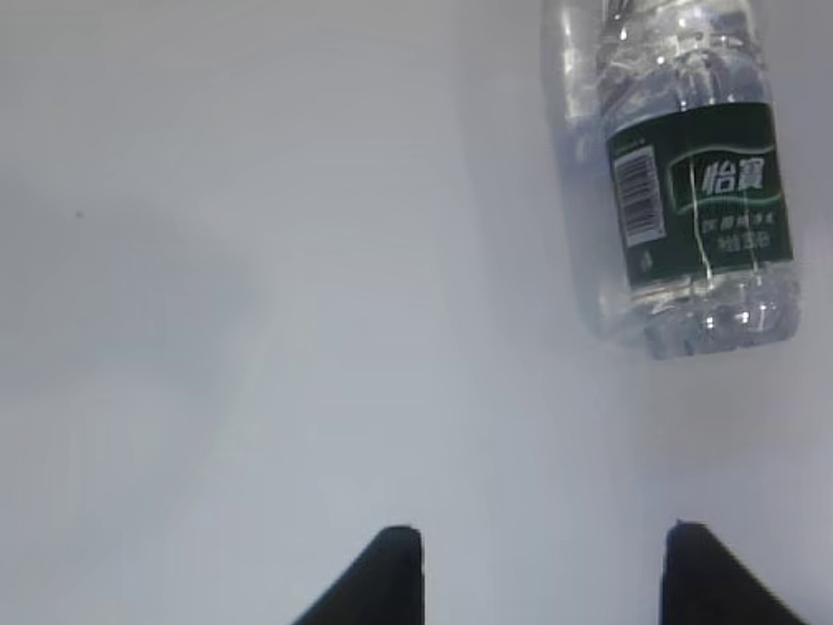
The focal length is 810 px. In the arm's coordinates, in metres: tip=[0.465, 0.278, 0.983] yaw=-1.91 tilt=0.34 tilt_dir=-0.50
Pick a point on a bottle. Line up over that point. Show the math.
Bottle: pixel (685, 95)
Going straight down, the gripper lands at: (508, 431)
Offset right in the image ≈ 0.057 m
Offset up in the image ≈ 0.119 m
Image right, in the arm's axes = (cos(yaw), sin(yaw)) = (cos(-1.91), sin(-1.91)) = (-0.333, -0.943)
Image up, in the arm's axes = (-sin(yaw), cos(yaw)) = (0.943, -0.333)
Move = offset right × image right + offset up × image up = 0.057 × (-0.333, -0.943) + 0.119 × (0.943, -0.333) = (0.093, -0.093) m
Target = tip + move = (0.465, 0.278) + (0.093, -0.093) = (0.558, 0.185) m
Distance to move = √(0.093² + (-0.093)²) = 0.132 m
Already lined up (within 0.02 m)? 0.132 ≥ 0.02, so no
